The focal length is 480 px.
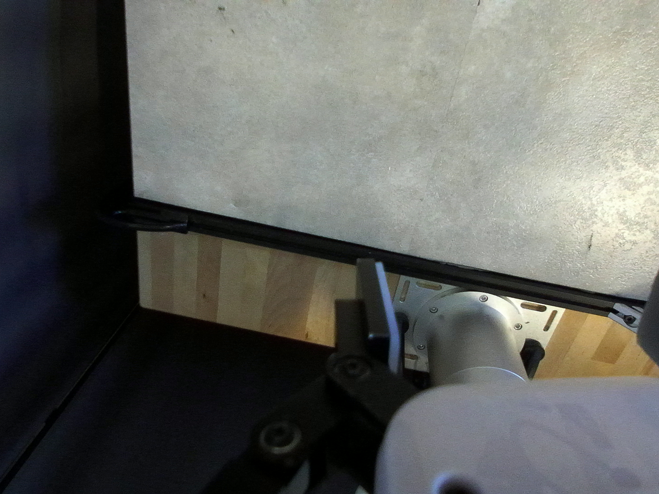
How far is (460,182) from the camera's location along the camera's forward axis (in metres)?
0.478

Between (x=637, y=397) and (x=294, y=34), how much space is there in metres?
0.420

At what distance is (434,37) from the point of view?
420 mm

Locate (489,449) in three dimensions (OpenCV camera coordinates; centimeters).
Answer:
(2.3, 3.0, 7.0)

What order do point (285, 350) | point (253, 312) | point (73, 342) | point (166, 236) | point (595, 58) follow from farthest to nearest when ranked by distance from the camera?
point (285, 350)
point (73, 342)
point (253, 312)
point (166, 236)
point (595, 58)

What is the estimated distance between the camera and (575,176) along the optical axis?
1.518 ft

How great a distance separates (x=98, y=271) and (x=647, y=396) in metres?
0.833

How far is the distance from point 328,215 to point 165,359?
1.833ft

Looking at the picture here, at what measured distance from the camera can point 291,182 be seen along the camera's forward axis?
49.7 centimetres

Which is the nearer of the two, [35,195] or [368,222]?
[368,222]

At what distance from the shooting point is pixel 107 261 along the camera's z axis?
80.6 centimetres

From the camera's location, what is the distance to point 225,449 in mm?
761

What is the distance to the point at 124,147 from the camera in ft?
1.699

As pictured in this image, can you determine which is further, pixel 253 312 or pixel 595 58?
pixel 253 312

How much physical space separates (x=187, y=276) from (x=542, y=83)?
0.429m

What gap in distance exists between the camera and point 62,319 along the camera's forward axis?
2.372 feet

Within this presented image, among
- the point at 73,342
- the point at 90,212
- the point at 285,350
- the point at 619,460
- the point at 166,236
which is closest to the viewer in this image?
the point at 619,460

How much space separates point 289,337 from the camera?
1.988 feet

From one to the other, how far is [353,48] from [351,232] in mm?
182

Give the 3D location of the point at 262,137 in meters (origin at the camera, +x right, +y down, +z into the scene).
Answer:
(-0.067, -0.109, 0.479)

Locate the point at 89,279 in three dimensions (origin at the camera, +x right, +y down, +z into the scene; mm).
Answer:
(-386, 53, 766)

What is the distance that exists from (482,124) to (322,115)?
14.9 cm

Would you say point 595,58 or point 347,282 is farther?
point 347,282
